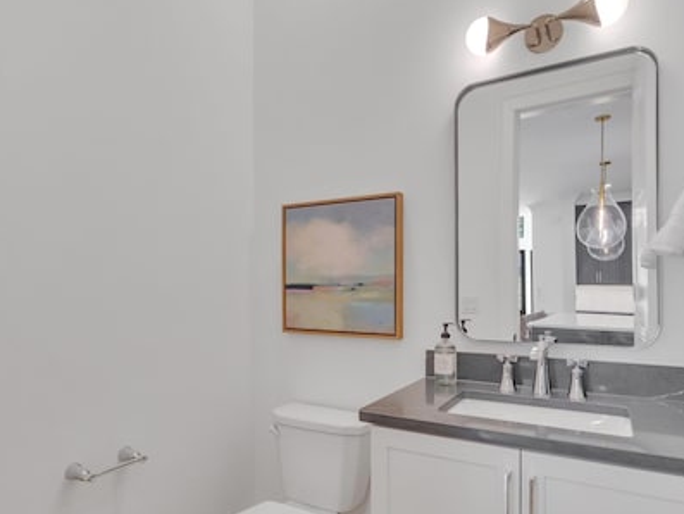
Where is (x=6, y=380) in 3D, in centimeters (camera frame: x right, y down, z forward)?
(-94, 35, 131)

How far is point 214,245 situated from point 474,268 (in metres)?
1.06

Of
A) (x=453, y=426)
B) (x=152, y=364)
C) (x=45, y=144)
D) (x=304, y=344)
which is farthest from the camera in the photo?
(x=304, y=344)

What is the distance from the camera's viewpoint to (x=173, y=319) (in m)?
1.82

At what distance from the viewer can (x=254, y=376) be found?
2170mm

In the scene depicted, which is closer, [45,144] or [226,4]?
[45,144]

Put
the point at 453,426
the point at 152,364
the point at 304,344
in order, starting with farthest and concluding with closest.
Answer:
the point at 304,344 > the point at 152,364 > the point at 453,426

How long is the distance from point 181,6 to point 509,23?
1229mm

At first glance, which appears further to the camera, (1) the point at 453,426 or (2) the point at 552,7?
(2) the point at 552,7

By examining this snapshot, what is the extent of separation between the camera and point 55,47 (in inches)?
58.9

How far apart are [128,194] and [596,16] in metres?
1.61

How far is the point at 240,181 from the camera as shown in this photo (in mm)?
2171

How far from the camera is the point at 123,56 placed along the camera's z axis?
5.57 ft

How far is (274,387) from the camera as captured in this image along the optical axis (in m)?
2.12

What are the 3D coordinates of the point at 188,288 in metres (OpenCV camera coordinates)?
(-0.61, 0.13, 1.89)

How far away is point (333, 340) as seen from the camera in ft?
6.54

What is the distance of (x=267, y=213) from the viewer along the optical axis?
2.20 meters

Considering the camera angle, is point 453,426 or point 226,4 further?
point 226,4

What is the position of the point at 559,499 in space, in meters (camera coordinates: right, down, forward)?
(0.50, 0.56, 1.08)

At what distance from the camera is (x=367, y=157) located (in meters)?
1.95

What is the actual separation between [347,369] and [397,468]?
69 centimetres

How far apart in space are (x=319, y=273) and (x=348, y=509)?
3.03ft

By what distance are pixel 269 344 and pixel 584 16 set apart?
5.49 ft
